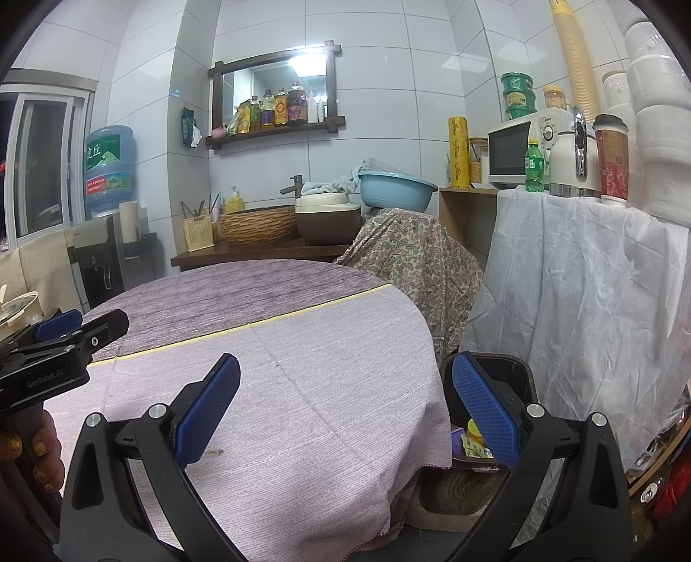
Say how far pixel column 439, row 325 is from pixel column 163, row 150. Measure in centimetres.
Taking depth into account, pixel column 439, row 325 and pixel column 163, row 150 are 141.9 cm apart.
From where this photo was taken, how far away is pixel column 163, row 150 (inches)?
Pixel column 163, row 150 sits 34.6 in from the camera.
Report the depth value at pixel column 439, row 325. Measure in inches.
The distance from the camera to pixel column 439, row 325 is 40.4 in.
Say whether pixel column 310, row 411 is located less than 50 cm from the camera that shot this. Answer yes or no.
Yes.
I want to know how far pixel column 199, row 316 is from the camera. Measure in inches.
Pixel column 199, row 316 sits 17.4 in from the camera.
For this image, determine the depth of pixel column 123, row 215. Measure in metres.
In this image, the depth of pixel column 123, row 215 is roughly 0.762 m.
